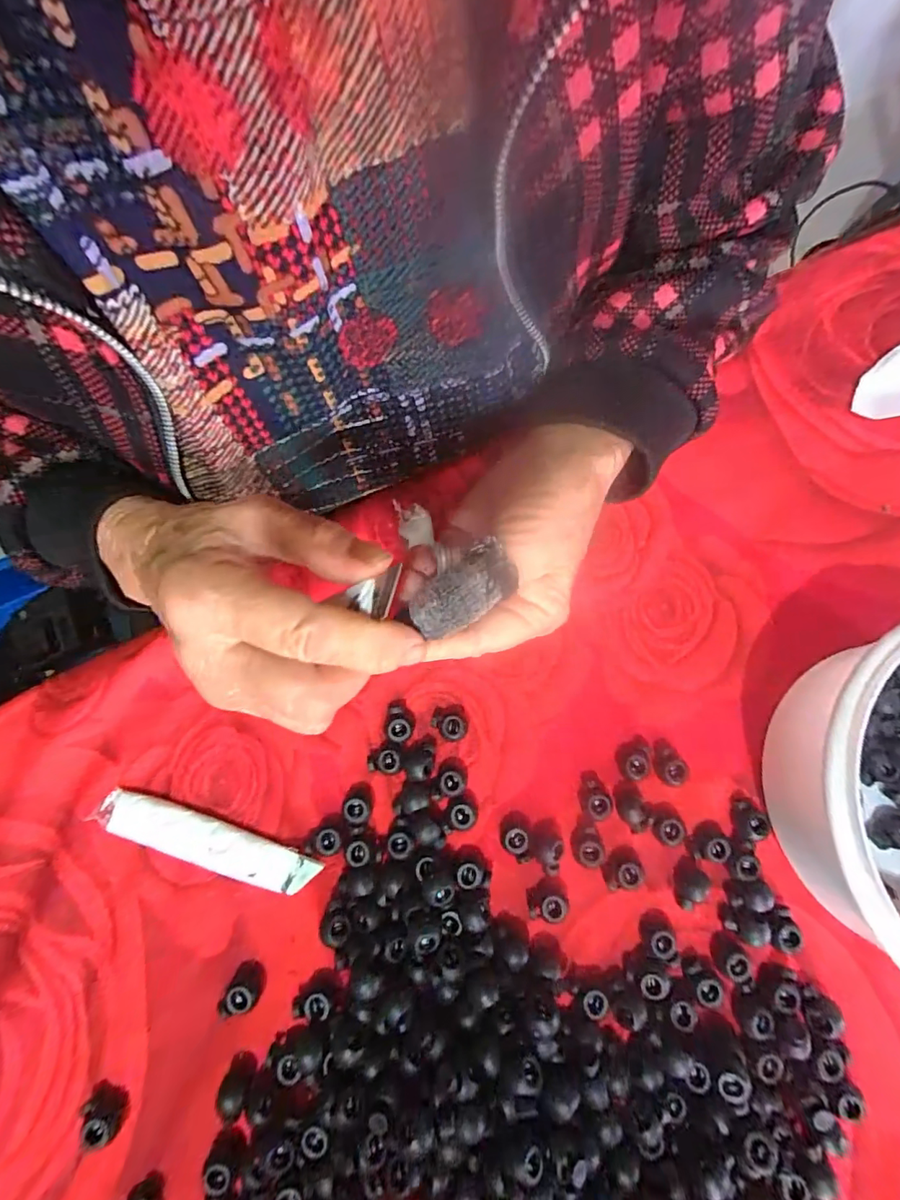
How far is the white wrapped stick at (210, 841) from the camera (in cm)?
24.5
